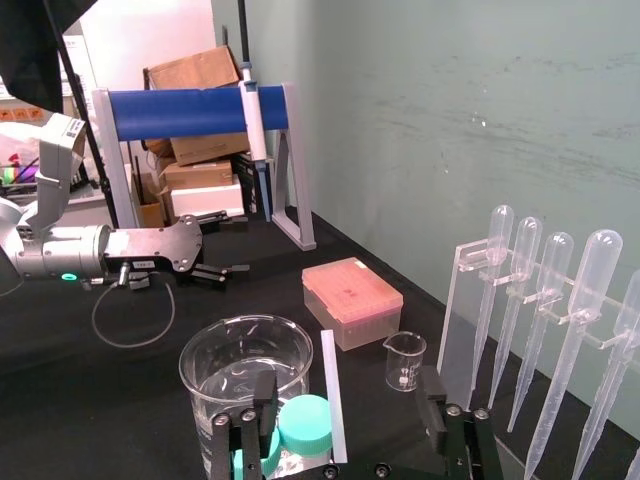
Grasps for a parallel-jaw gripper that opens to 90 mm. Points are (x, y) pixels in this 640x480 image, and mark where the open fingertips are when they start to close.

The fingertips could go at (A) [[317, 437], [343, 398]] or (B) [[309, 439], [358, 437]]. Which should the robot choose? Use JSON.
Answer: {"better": "B", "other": "finger_hits_object"}

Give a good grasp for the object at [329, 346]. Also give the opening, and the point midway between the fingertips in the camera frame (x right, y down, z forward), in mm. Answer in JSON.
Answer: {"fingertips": [[304, 418], [357, 415]], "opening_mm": 28, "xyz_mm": [4, 89, 205]}

